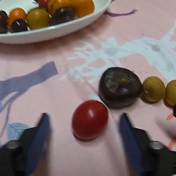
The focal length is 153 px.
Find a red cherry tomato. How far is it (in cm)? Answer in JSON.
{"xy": [90, 122], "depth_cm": 10.8}
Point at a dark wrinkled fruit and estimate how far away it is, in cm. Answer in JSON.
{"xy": [120, 87], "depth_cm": 13.3}
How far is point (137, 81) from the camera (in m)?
0.136
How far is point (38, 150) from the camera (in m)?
0.086
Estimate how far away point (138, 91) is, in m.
0.133
